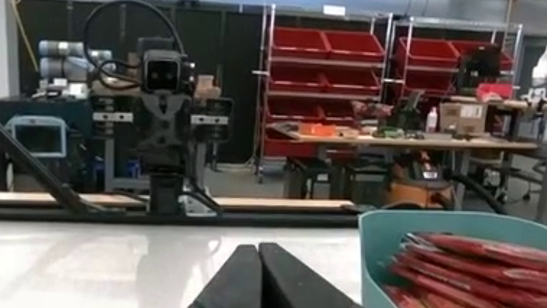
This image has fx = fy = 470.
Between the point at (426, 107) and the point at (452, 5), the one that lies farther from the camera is the point at (452, 5).
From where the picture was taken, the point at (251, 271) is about 0.09 m away.
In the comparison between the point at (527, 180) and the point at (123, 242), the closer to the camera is the point at (123, 242).
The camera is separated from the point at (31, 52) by 4.54 m.
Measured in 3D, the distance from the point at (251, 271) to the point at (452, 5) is 5.98 m.
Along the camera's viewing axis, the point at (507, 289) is 0.35 m out.
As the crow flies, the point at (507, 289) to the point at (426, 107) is 3.74 m.
